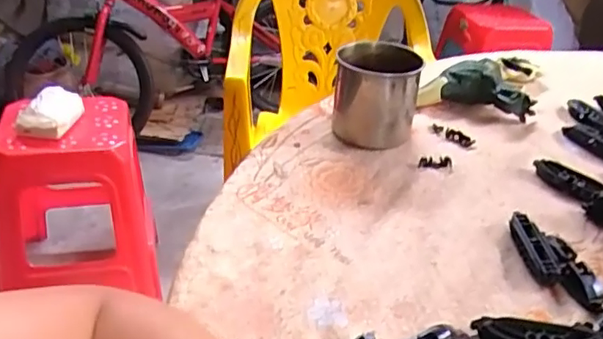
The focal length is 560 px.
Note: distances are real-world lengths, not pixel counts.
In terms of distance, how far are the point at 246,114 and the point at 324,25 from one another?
18.39 inches

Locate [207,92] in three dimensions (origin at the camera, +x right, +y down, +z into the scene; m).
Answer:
(-0.372, -0.305, 2.229)

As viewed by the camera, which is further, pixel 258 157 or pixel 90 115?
pixel 90 115

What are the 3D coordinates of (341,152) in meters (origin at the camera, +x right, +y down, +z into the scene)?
(0.043, -0.018, 0.603)

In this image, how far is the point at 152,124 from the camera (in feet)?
6.387

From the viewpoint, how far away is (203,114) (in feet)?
7.491

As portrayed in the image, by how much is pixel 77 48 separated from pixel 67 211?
1.847 ft

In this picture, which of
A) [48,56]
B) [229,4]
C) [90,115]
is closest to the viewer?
[90,115]

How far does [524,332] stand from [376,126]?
0.300 meters

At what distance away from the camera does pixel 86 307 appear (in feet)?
0.994

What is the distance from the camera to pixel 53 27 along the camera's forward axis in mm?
1708

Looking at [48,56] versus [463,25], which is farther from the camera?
[463,25]

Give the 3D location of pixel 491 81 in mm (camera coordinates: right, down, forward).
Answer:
(236, -110, 697)

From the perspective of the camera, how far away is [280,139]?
606mm

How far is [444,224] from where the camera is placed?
0.499m

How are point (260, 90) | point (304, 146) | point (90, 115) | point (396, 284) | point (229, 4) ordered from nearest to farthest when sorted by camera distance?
point (396, 284), point (304, 146), point (90, 115), point (229, 4), point (260, 90)

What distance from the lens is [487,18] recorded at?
6.404 feet

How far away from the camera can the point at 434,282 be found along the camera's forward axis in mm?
441

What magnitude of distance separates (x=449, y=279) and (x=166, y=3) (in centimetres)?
166.6

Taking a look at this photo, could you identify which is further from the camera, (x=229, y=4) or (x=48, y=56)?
(x=229, y=4)

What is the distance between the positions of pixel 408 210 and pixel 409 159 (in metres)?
0.097

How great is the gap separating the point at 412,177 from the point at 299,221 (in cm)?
13.8

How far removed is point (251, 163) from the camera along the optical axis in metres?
0.570
